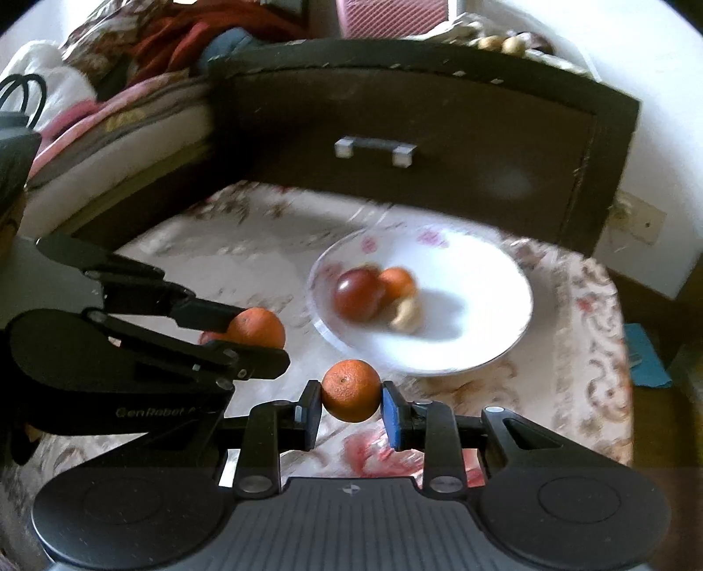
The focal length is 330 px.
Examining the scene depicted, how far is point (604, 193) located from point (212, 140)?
20.61 inches

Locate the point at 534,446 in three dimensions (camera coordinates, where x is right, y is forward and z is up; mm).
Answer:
(46, 68, -35)

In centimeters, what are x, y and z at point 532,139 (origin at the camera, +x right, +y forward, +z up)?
(16.8, 24.2, 16.1)

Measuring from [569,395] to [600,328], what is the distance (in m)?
0.089

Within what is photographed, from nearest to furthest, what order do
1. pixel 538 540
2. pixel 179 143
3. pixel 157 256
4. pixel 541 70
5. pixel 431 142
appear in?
pixel 538 540
pixel 541 70
pixel 431 142
pixel 157 256
pixel 179 143

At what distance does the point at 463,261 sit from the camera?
280 millimetres

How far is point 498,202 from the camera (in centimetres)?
30.1

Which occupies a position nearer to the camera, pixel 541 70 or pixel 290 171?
pixel 541 70

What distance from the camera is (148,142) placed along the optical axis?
12.71 inches

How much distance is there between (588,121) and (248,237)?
14.80 inches

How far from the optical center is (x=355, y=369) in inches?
5.08

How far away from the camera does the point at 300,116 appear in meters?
0.336

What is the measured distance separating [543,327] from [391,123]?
24.9 cm

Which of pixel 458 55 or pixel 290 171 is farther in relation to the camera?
pixel 290 171

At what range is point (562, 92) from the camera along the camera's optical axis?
19.5 cm

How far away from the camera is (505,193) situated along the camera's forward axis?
291 millimetres

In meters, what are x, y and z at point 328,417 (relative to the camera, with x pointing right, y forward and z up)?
(-0.016, 0.199, -0.069)

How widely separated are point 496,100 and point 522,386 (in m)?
0.251

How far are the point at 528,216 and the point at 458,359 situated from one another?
0.190 metres

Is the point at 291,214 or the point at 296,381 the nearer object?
the point at 296,381

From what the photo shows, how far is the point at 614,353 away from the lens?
210 millimetres

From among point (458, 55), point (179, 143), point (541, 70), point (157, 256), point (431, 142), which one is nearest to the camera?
point (541, 70)

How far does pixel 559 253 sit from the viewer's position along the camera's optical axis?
29.1 cm
